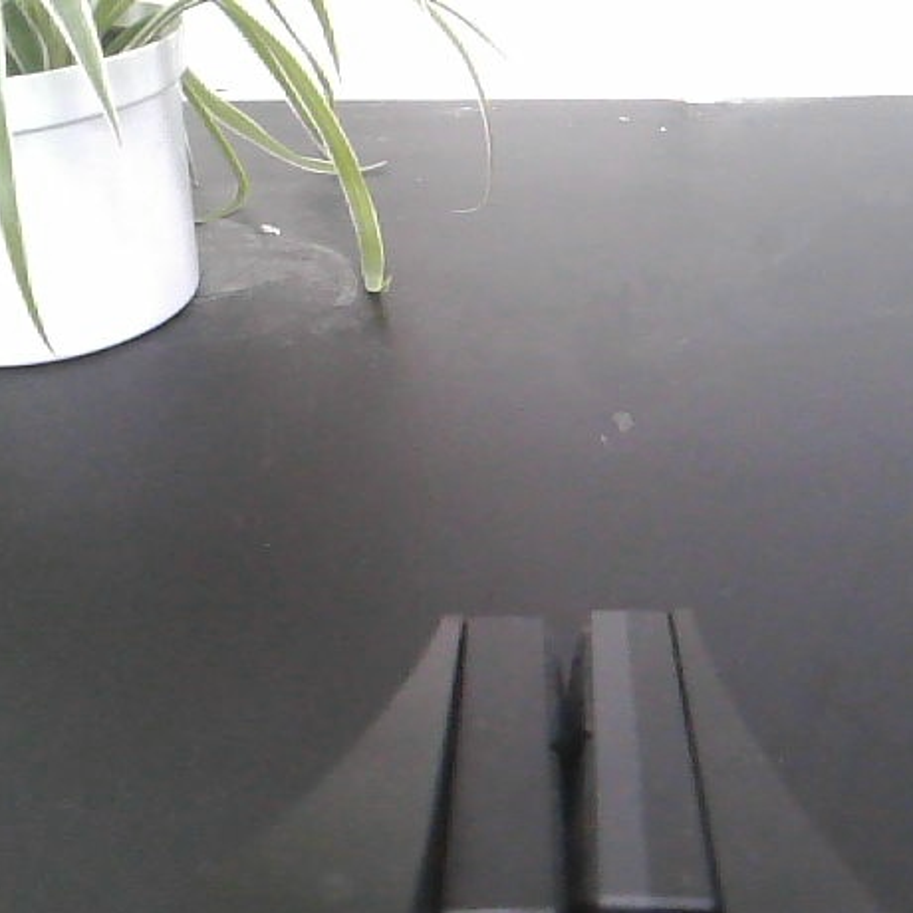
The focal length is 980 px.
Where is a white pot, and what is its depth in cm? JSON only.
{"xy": [104, 207], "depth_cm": 43.0}
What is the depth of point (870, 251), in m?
0.541
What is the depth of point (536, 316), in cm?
48.5
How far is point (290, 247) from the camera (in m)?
0.560
